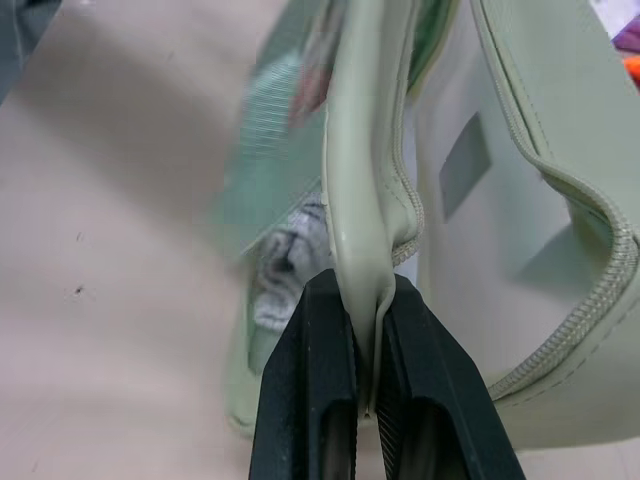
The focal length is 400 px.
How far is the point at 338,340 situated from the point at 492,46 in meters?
0.105

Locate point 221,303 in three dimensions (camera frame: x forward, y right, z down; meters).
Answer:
(0.202, -0.049, 0.032)

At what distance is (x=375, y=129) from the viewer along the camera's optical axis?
8.4 centimetres

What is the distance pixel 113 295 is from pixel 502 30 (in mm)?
195

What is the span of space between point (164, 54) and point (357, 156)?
255 mm

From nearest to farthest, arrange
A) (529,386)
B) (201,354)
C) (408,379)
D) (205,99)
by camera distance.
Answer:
(408,379) < (529,386) < (201,354) < (205,99)

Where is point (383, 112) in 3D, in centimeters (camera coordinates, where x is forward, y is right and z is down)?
(8.9, 1.5, -2.9)

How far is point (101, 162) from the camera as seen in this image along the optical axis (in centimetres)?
22.1

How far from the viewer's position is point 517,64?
0.113 metres

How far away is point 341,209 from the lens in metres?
0.073

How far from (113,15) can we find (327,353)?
31.5cm

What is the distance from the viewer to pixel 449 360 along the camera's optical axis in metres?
0.064

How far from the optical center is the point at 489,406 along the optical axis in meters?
0.060

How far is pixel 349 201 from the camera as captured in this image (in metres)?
0.074

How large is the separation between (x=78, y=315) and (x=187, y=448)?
0.079m

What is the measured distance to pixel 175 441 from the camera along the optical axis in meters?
0.169

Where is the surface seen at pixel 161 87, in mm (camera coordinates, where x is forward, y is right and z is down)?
(259, -103, -102)

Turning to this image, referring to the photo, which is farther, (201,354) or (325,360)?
(201,354)

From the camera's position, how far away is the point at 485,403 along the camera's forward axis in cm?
6.1

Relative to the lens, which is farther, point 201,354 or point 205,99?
point 205,99

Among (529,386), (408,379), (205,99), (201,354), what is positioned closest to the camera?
(408,379)

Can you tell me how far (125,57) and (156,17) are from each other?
50 mm
